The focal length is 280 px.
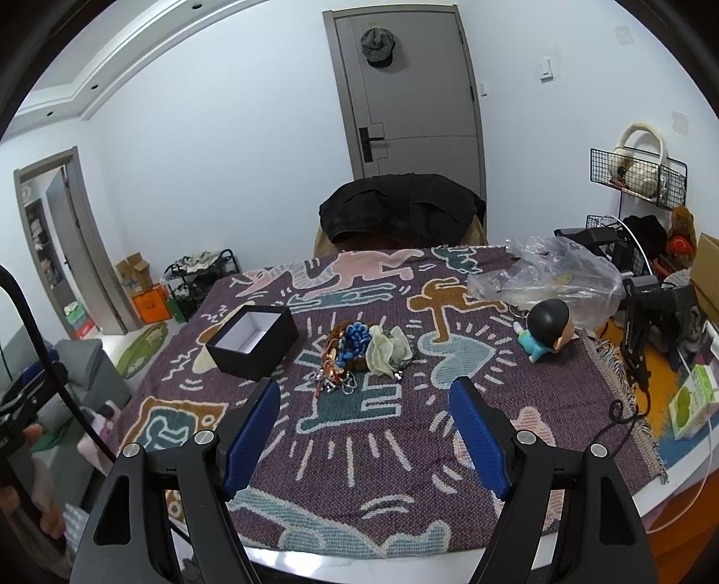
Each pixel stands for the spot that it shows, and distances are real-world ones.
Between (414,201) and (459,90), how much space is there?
1.288 meters

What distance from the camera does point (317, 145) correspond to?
154.9cm

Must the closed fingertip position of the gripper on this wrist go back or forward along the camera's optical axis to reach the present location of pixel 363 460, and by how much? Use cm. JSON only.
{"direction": "forward", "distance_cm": 13.5}

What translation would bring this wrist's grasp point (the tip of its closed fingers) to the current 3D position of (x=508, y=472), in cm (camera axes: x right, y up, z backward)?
(4.1, -1.1, 6.7)

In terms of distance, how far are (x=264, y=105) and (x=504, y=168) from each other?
1.556 m

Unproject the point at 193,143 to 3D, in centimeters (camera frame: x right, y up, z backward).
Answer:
(-125.0, 121.0, -147.1)

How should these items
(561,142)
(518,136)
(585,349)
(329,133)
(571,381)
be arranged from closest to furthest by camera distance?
(571,381) < (585,349) < (561,142) < (518,136) < (329,133)

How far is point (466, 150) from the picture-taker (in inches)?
59.95

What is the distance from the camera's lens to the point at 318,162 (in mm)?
1614

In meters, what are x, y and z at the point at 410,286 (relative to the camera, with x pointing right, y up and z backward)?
(0.092, 0.044, -0.540)

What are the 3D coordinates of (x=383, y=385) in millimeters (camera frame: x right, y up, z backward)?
(26, -98, -348)

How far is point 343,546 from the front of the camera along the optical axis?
0.183 meters

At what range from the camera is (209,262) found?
1809mm

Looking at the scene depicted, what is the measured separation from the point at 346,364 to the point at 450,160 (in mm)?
1711

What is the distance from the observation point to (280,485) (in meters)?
0.245

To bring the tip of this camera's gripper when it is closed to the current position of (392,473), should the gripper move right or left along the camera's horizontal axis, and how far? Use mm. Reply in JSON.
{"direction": "right", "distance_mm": 28}

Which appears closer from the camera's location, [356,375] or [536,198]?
[356,375]

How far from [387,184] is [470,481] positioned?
2.636 ft

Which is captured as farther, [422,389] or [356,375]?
[356,375]

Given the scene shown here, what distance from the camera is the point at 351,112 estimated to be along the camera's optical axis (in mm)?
1412

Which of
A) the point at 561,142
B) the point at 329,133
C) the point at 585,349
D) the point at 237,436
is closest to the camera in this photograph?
the point at 237,436

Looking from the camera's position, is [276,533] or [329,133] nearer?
[276,533]

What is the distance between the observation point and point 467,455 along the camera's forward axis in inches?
9.60

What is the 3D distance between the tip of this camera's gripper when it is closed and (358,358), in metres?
0.238

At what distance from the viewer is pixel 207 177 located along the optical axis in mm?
1627

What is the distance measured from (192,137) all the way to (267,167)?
69.2 cm

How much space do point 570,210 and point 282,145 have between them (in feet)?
5.501
